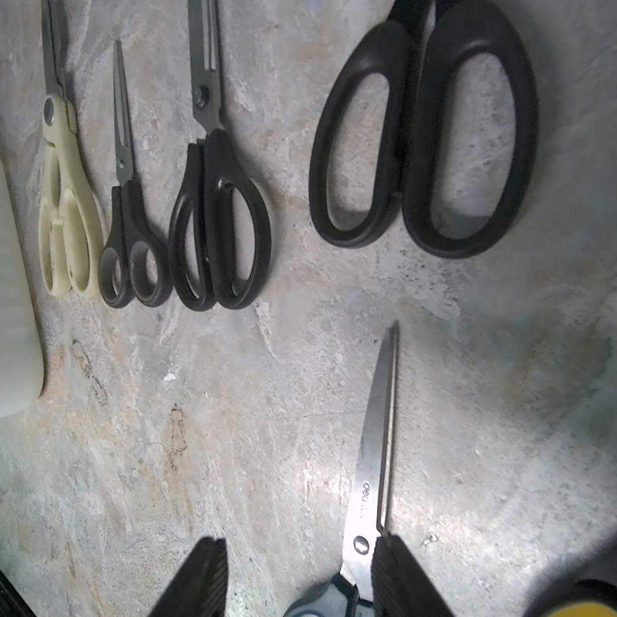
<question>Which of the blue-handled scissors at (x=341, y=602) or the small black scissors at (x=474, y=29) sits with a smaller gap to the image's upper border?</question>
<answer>the small black scissors</answer>
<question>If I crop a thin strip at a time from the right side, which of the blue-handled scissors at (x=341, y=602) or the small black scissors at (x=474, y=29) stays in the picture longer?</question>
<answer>the blue-handled scissors</answer>
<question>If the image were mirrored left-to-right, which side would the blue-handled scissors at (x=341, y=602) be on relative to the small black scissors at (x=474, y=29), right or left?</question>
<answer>right</answer>
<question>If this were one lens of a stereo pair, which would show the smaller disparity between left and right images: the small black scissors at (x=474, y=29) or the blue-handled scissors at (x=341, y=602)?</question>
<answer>the blue-handled scissors</answer>
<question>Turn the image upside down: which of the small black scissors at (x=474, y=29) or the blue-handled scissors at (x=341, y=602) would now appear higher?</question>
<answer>the blue-handled scissors</answer>
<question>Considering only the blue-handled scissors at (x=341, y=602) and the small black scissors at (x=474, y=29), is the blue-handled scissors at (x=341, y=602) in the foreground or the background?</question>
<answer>the background</answer>
